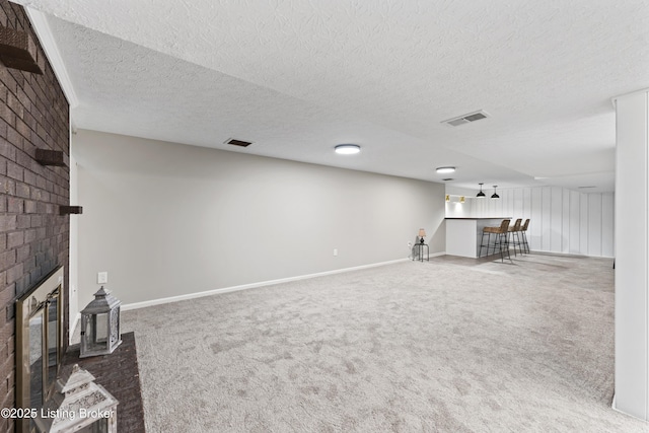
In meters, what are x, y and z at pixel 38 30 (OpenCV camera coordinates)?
(-1.44, -0.93, 1.44)

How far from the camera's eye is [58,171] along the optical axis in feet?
6.47

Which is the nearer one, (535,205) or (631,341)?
(631,341)

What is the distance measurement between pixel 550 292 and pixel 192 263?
537 centimetres

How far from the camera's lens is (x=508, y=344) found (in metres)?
2.64

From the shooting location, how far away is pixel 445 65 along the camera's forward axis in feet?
4.95

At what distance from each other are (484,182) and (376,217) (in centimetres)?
361

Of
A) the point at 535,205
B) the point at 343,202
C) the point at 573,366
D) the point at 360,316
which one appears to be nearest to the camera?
the point at 573,366

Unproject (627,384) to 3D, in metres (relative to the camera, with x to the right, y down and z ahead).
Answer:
(1.85, 1.03, 1.75)

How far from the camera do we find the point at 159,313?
11.2 ft

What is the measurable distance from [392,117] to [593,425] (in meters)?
2.31

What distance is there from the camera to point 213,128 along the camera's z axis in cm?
324

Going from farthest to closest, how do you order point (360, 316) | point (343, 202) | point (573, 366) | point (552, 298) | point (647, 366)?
point (343, 202) > point (552, 298) > point (360, 316) > point (573, 366) > point (647, 366)

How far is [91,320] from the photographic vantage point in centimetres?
204

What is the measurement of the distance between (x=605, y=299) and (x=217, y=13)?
5623 mm

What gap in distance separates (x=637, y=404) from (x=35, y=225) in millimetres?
3525

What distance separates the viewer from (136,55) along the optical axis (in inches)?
69.3

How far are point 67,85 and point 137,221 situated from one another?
6.22 ft

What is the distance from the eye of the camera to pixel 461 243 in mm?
8039

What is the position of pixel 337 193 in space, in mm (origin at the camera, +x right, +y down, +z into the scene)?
(257, -473, 5809)

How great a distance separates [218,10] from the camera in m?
1.06

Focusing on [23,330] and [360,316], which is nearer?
[23,330]

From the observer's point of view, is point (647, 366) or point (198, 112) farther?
point (198, 112)
